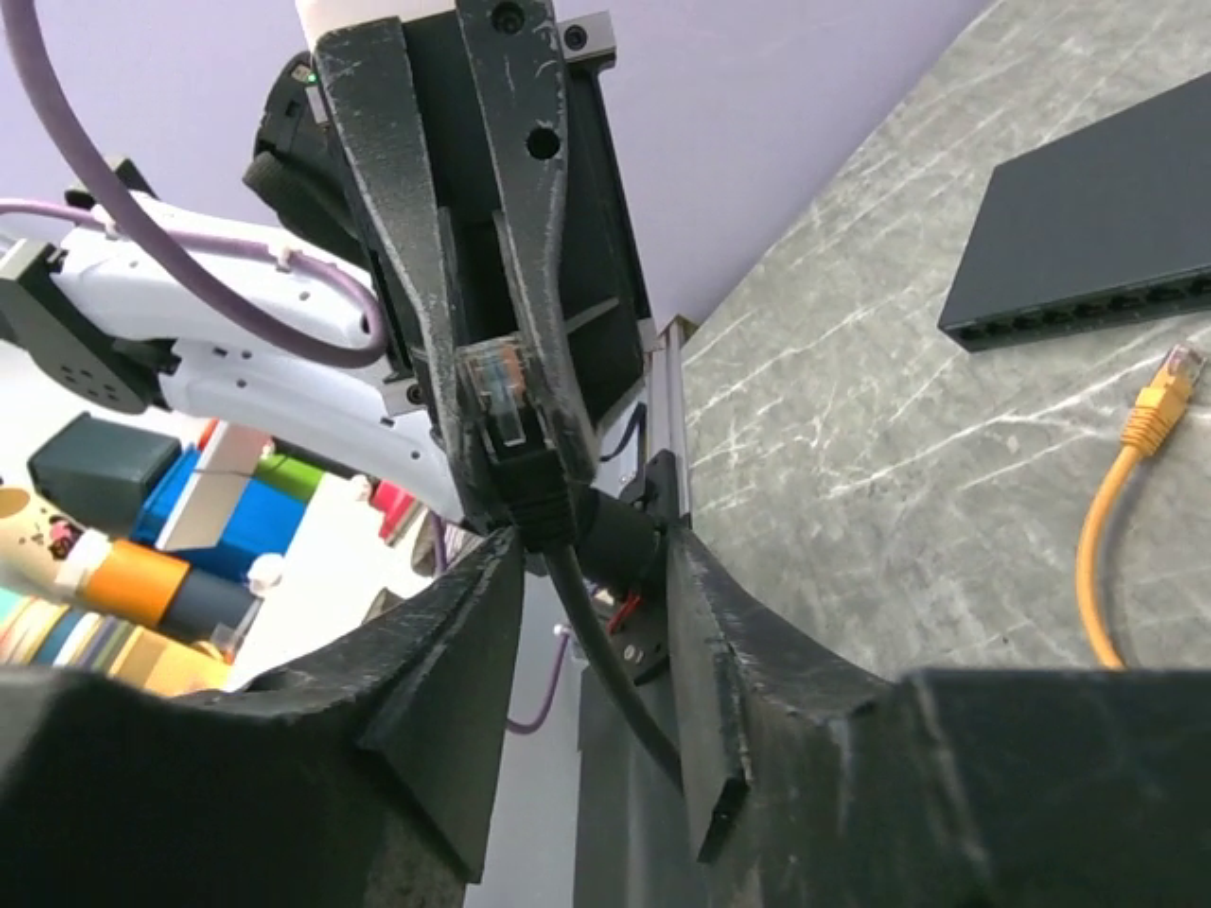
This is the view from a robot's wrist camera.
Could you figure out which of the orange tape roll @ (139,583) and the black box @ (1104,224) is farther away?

The orange tape roll.

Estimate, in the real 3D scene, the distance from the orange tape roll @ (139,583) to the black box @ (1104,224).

~254.8 cm.

